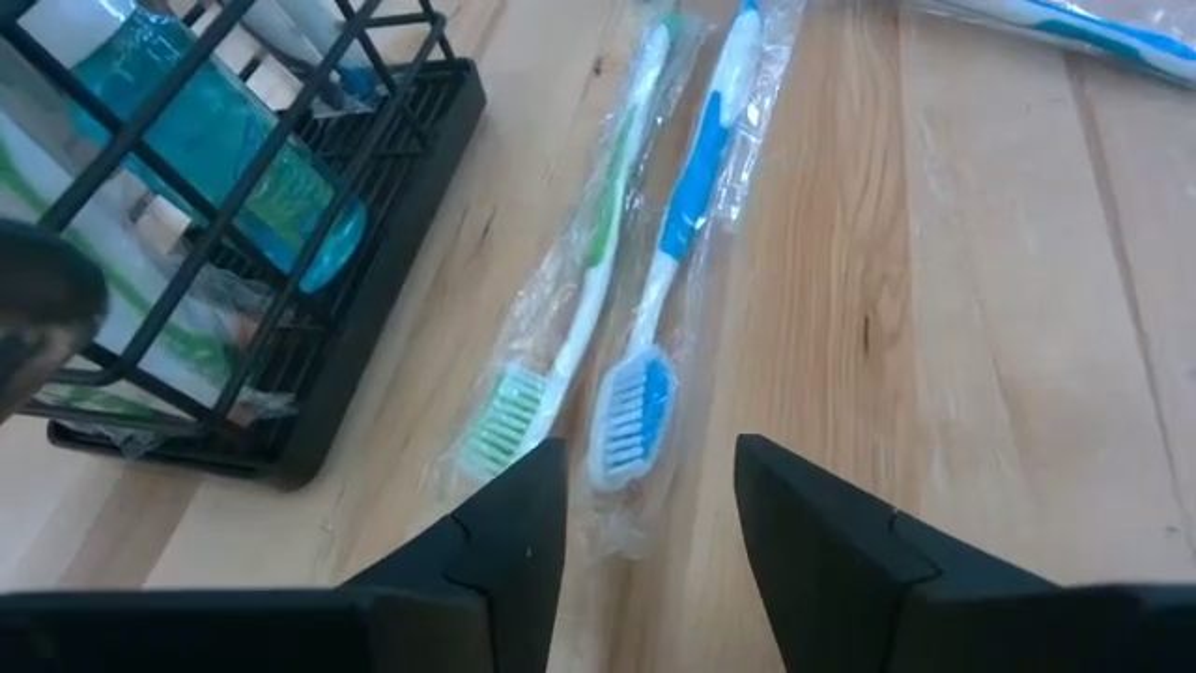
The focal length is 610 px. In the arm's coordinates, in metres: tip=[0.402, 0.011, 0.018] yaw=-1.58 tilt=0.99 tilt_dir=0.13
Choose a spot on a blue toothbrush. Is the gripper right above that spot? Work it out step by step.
Blue toothbrush: pixel (636, 408)
Going straight down, the gripper lands at: (676, 501)
Gap right in the picture ≈ -0.006 m
Gap up in the picture ≈ 0.019 m
Picture right, in the arm's axes = (cos(yaw), sin(yaw)) = (cos(-1.58), sin(-1.58)) = (-0.009, -1.000)
Picture up, in the arm's axes = (-sin(yaw), cos(yaw)) = (1.000, -0.009)
Move = gap right · picture right + gap up · picture up = -0.006 · (-0.009, -1.000) + 0.019 · (1.000, -0.009) = (0.019, 0.006) m
New position = tip + move = (0.402, 0.011) + (0.019, 0.006) = (0.421, 0.017) m
Length of the move = √(0.019² + 0.006²) = 0.01992 m
Lined up (within 0.02 m)? 0.01992 < 0.02, so yes
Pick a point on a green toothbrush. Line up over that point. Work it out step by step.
Green toothbrush: pixel (591, 300)
Going straight down, the gripper lands at: (676, 501)
Gap right in the picture ≈ -0.017 m
Gap up in the picture ≈ 0.052 m
Picture right, in the arm's axes = (cos(yaw), sin(yaw)) = (cos(-1.58), sin(-1.58)) = (-0.009, -1.000)
Picture up, in the arm's axes = (-sin(yaw), cos(yaw)) = (1.000, -0.009)
Move = gap right · picture right + gap up · picture up = -0.017 · (-0.009, -1.000) + 0.052 · (1.000, -0.009) = (0.052, 0.017) m
New position = tip + move = (0.402, 0.011) + (0.052, 0.017) = (0.454, 0.028) m
Length of the move = √(0.052² + 0.017²) = 0.055 m
Lined up already (within 0.02 m)? 0.055 ≥ 0.02, so no
